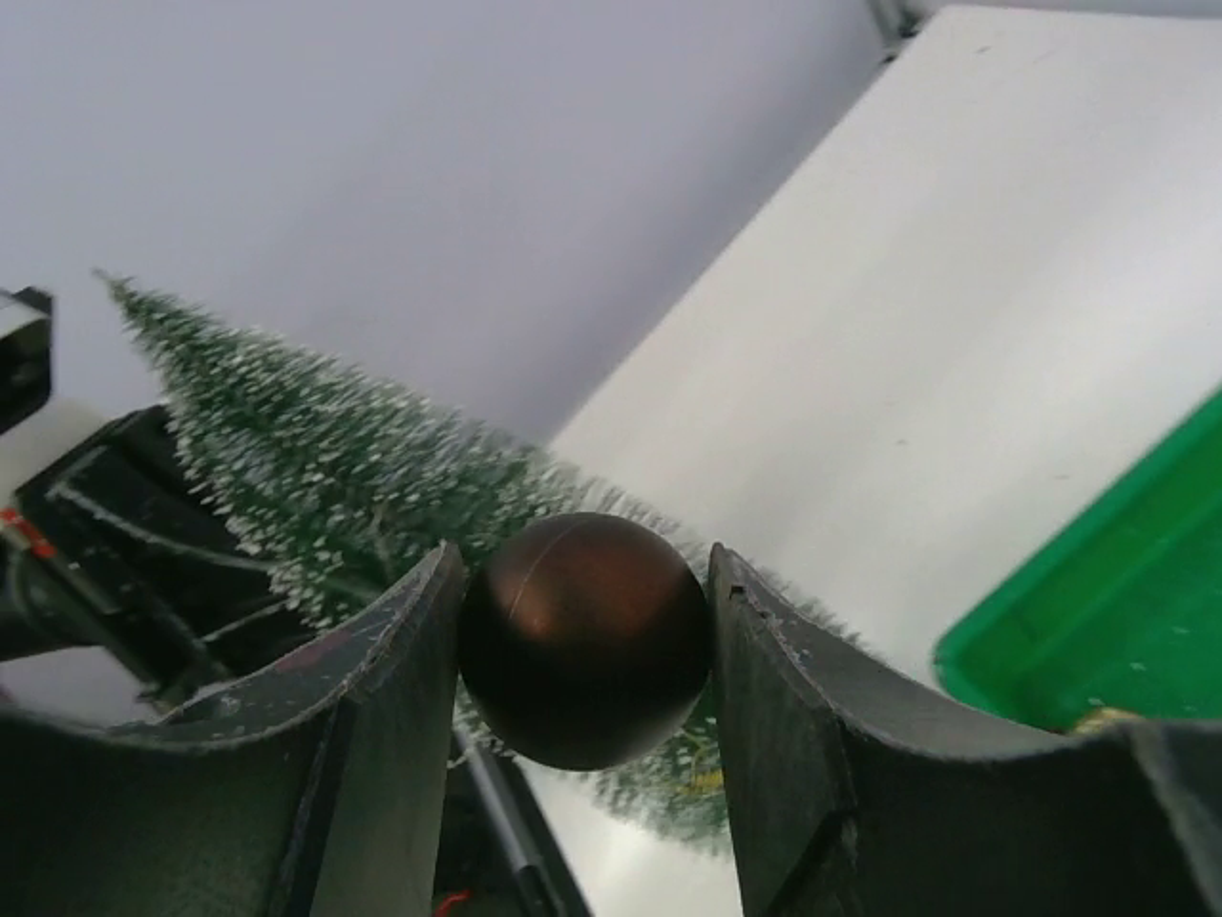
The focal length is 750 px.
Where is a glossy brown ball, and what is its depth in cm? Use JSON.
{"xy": [583, 640], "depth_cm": 12.0}
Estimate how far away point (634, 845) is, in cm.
46.8
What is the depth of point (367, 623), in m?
0.103
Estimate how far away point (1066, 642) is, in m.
0.378
